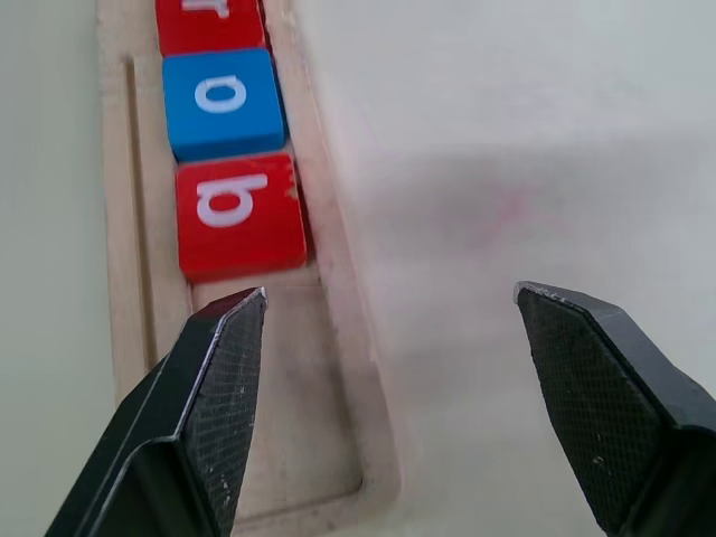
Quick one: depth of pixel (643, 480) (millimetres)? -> 60 millimetres
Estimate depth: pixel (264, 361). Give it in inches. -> 4.1 inches
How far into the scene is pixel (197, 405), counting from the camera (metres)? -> 0.061 metres
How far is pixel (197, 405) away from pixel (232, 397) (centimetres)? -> 1.3 centimetres
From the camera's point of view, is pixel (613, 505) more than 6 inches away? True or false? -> false
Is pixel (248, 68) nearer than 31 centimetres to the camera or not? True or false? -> true
